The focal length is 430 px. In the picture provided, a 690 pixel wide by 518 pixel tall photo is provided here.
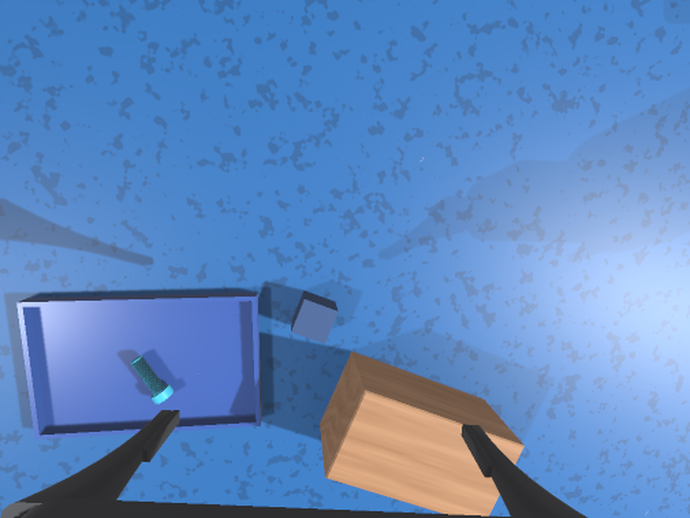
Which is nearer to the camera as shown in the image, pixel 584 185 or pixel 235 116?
pixel 235 116

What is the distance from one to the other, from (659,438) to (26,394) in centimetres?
43.5

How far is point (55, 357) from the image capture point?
25.5cm

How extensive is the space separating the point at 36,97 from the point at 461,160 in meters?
0.244

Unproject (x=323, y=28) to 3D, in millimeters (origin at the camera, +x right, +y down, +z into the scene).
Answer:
(-13, -131, 243)

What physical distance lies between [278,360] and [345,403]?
0.054 meters

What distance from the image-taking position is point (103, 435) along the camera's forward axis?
25.9cm

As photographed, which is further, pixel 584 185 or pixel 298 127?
pixel 584 185

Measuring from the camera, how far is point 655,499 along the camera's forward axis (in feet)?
1.076

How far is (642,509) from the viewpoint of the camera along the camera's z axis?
328 millimetres

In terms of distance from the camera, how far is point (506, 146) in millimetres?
267

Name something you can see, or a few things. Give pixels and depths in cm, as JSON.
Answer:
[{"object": "tray", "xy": [156, 328], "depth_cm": 25.9}, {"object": "block", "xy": [410, 439], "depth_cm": 23.3}, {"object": "cube", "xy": [314, 317], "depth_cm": 25.0}, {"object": "bolt", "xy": [152, 380], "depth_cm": 25.5}]

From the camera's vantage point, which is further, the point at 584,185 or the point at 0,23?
the point at 584,185

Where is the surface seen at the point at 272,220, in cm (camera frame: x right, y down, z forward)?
(-4.4, -2.3, 25.9)

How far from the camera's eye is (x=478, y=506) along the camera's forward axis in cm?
24.5

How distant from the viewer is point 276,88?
24.6 centimetres

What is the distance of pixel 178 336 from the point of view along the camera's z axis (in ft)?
0.858

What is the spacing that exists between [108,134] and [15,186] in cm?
5.9
